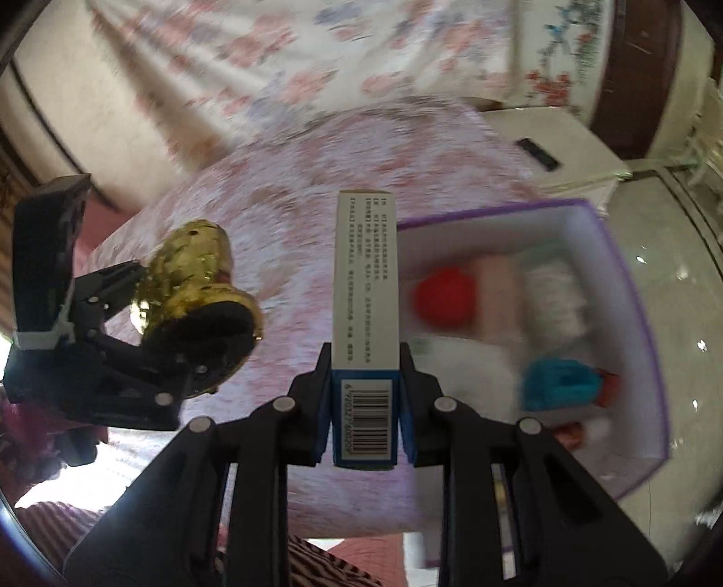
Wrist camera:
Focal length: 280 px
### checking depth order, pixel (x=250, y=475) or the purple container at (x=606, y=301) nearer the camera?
It's pixel (x=250, y=475).

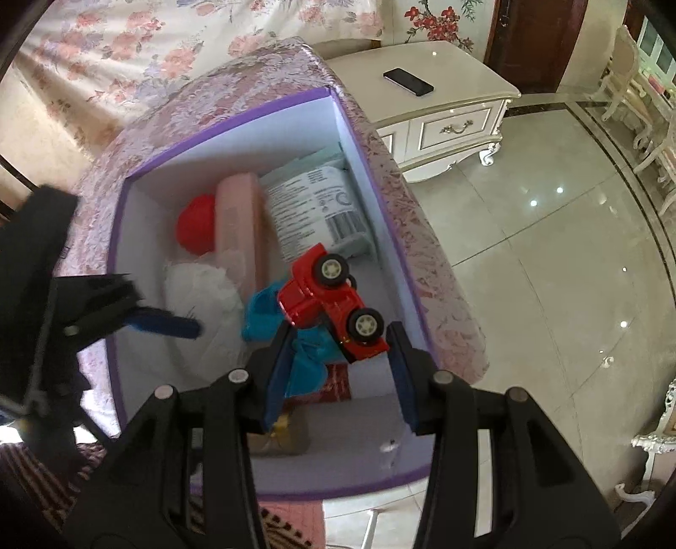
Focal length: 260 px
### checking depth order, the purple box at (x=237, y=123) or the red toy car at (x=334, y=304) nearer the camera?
It's the red toy car.

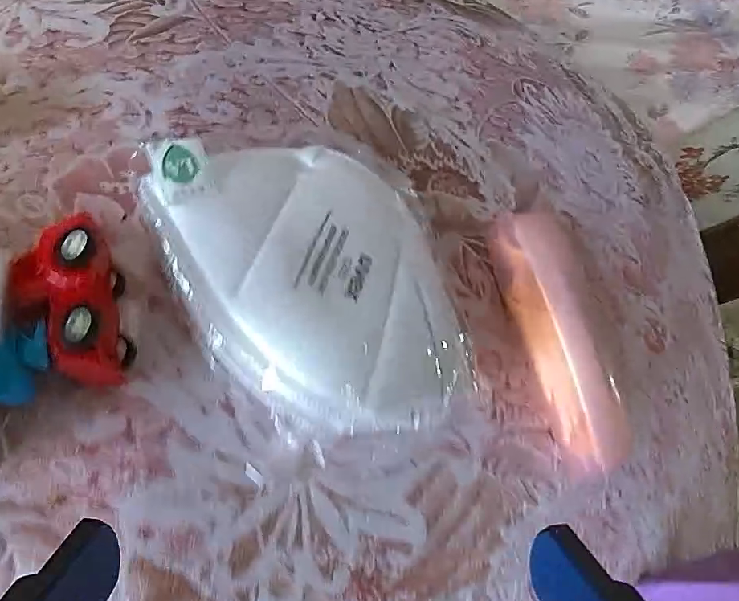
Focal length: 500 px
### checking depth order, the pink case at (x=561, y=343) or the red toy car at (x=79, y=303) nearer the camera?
It's the red toy car.

